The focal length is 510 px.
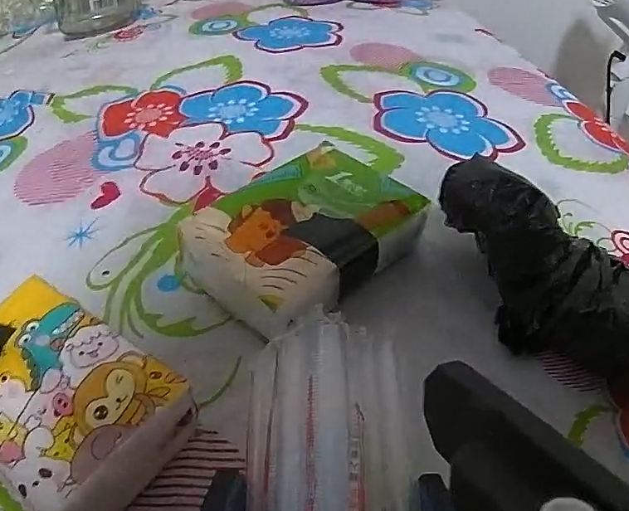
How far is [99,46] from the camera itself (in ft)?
1.270

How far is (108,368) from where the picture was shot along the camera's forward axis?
122 millimetres

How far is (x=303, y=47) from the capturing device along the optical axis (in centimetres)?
34.9

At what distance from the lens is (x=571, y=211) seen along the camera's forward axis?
0.701 feet

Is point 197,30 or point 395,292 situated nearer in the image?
point 395,292

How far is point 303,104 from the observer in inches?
10.91

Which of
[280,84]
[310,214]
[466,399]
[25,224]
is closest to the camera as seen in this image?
[466,399]

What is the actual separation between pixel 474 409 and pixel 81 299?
0.476 ft

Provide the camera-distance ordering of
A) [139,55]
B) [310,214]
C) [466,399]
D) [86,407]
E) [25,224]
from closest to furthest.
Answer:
[466,399] < [86,407] < [310,214] < [25,224] < [139,55]

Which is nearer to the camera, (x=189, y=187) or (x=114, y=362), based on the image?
(x=114, y=362)

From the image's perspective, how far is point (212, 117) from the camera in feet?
0.882

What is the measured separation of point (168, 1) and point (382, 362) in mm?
497

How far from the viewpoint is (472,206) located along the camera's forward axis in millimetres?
153

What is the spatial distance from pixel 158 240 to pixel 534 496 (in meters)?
0.168

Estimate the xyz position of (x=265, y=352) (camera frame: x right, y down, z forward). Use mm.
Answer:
(-14, 27, 140)

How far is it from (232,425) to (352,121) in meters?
0.179

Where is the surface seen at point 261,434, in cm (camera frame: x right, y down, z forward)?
(-1.3, 4.3, 11.8)

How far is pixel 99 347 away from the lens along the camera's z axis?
128 millimetres

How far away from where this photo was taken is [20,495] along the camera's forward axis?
0.316ft

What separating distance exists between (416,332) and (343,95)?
0.569 ft

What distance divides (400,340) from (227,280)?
0.057m

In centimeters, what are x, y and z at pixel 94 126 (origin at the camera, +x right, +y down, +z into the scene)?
(-12.4, -7.8, 26.8)

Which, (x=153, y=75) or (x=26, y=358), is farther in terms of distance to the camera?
(x=153, y=75)
